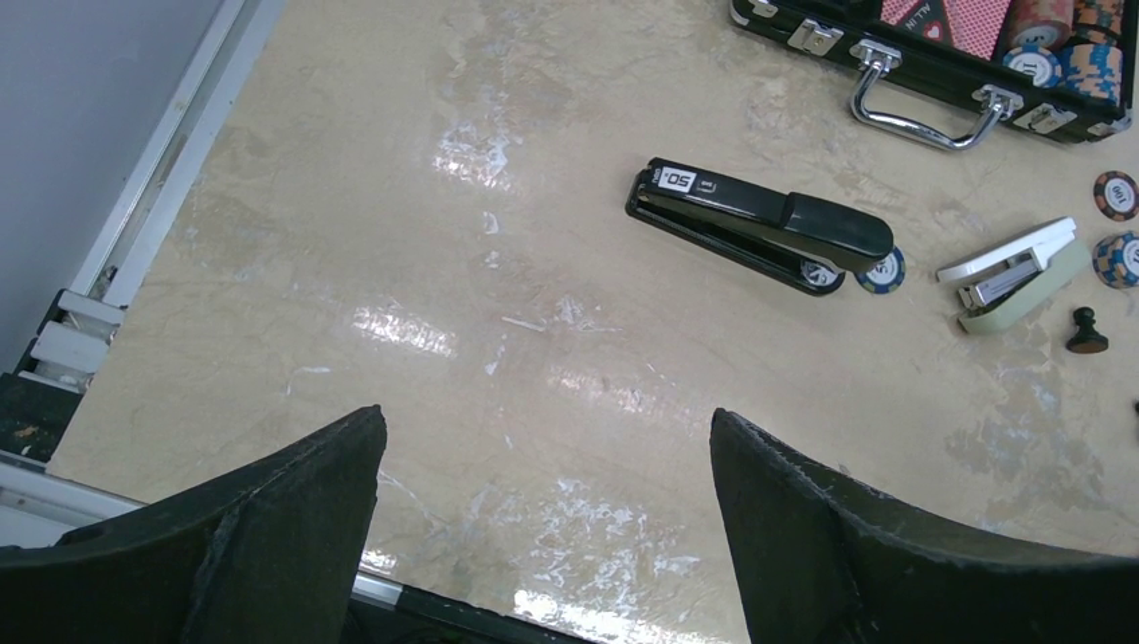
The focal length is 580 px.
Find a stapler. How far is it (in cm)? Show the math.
Location: (801, 238)
Opposite edges: (633, 185), (873, 265)
Span in pixels = sqrt((873 - 633)**2 + (265 - 185)**2) = 253 px
Real span ~ 14.3 cm
Distance = focal length * real span / span in pixels = 580 * 14.3 / 253 = 32.8 cm
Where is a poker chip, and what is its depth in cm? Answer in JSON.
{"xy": [1112, 204], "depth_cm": 43.4}
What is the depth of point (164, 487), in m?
0.30
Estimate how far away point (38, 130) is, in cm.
29.4
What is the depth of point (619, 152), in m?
0.37
